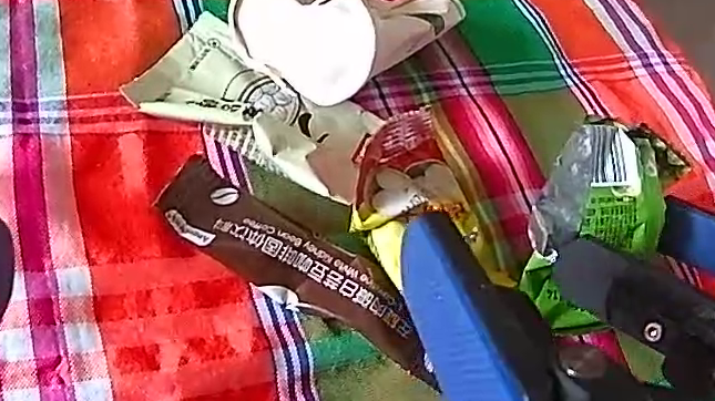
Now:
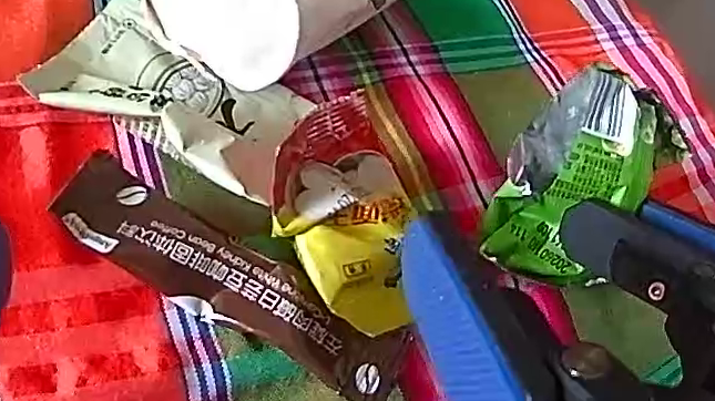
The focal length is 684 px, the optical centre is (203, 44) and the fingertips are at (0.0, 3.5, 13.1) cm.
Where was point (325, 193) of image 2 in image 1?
[398, 194]
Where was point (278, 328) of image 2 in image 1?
[357, 314]
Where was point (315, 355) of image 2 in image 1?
[389, 338]
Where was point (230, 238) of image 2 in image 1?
[313, 234]
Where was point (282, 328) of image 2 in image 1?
[360, 313]
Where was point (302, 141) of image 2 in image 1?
[377, 149]
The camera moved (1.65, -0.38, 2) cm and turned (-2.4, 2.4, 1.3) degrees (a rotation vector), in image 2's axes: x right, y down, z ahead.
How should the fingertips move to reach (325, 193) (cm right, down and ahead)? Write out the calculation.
Match in image 1: (398, 194)
Lens distortion: too large to triangulate
Depth by eye ~ 15.6 cm
Right of the camera ~ 2.9 cm
Down from the camera ~ 3.5 cm
From the fingertips = (right, down, depth) - fingertips = (2.9, 3.5, 15.6) - (0.0, 3.5, 13.1) = (2.9, 0.0, 2.5) cm
If I closed now, would that point be between the fingertips? no
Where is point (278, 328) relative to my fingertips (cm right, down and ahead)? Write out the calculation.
Match in image 1: (357, 314)
Lens distortion: too large to triangulate
Depth by eye ~ 14.4 cm
Right of the camera ~ 1.7 cm
Down from the camera ~ 6.4 cm
From the fingertips = (right, down, depth) - fingertips = (1.7, 6.4, 14.4) - (0.0, 3.5, 13.1) = (1.7, 2.9, 1.3) cm
If I closed now, would that point be between the fingertips? no
